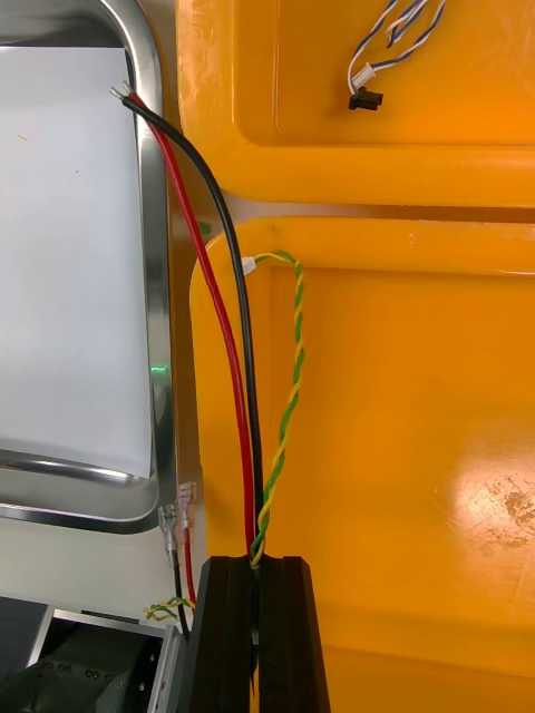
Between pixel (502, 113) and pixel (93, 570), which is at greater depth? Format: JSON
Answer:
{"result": "pixel (93, 570)"}
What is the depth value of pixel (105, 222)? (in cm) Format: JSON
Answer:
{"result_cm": 20}
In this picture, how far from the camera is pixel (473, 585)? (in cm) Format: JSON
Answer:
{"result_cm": 26}
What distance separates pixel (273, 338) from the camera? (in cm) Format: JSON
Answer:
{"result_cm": 22}
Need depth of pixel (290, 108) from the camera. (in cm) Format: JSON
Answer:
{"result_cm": 18}
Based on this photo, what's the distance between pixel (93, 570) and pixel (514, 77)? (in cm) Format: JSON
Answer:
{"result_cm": 36}
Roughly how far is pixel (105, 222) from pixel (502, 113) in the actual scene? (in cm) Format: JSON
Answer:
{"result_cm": 17}
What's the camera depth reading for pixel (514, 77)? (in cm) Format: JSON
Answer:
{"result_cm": 16}
